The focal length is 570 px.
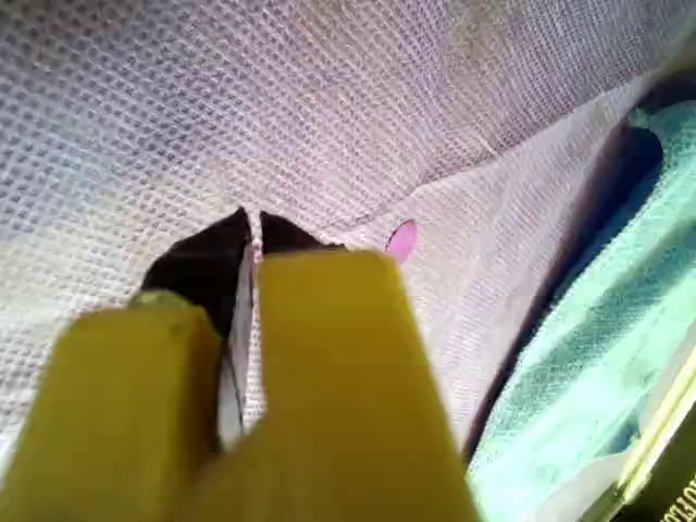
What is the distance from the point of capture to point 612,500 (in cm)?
73.4
